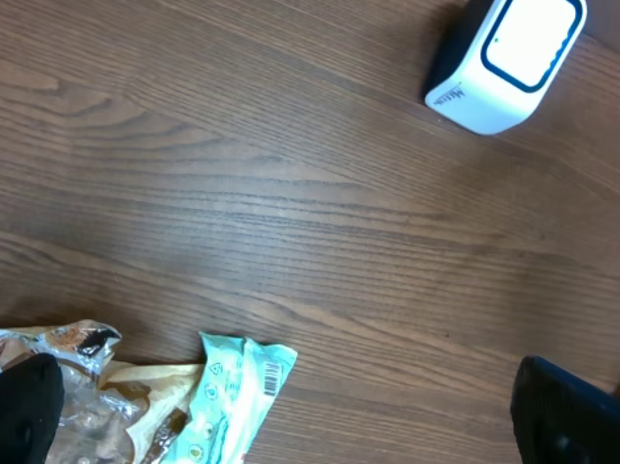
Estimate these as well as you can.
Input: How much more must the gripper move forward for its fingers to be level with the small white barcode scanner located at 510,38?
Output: The forward distance from the fingertips along the tool axis to the small white barcode scanner located at 510,38 is 32.9 cm.
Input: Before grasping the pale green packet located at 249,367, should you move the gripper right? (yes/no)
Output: No
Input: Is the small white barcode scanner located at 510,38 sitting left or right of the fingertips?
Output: In the photo, the small white barcode scanner located at 510,38 is found to the right of the gripper.
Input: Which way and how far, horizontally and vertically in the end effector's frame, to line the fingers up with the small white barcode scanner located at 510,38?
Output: The alignment correction needed for the small white barcode scanner located at 510,38 in the gripper frame is 19.5 cm right and 5.9 cm up.
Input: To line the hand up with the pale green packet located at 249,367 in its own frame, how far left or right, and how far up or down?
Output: Aligning the claw with the pale green packet located at 249,367 in the end effector's frame takes 2.6 cm left and 16.7 cm down.
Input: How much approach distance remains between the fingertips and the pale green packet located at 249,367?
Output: The forward distance from the fingertips along the tool axis to the pale green packet located at 249,367 is 17.6 cm.
